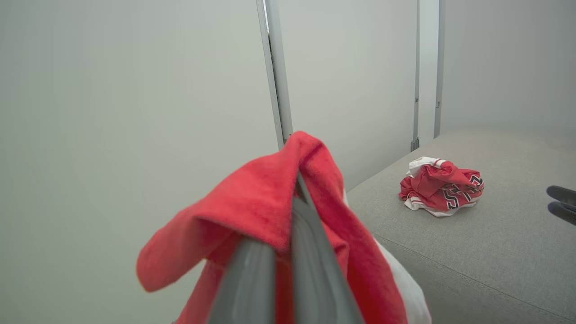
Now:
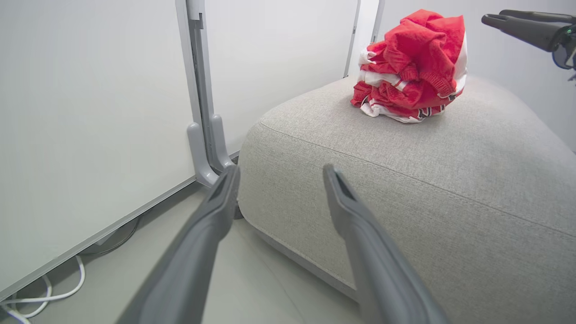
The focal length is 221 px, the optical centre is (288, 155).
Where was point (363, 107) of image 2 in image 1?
[407, 202]
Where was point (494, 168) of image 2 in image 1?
[500, 258]
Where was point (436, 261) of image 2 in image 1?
out of view
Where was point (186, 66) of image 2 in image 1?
hidden
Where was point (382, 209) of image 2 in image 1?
[418, 283]
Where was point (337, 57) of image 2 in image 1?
[403, 126]
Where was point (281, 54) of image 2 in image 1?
[349, 141]
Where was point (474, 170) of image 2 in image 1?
[483, 259]
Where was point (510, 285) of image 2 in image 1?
out of view
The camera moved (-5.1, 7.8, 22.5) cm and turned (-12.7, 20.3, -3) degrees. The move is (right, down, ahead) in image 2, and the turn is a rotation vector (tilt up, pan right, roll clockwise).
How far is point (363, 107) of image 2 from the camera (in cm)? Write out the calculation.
In image 1: (407, 202)
Lens distortion: small
Without the rotation = (407, 202) rotated by (12.7, -20.3, 3) degrees = (316, 153)
Shift in x = 316 - 363 = -47 px
Pixels from centre = 316 - 288 = 28 px
Depth = (focal length * move right - pixels from centre * move ahead) / shift = (221 * (-5.1) - 28 * 22.5) / (-47) = (-1127.1 - 630) / (-47) = -1757.1 / (-47) = 37.4 cm
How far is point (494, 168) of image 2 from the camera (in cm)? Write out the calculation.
In image 1: (500, 258)
Lens distortion: too large to triangulate
Depth ~ 26.0 cm
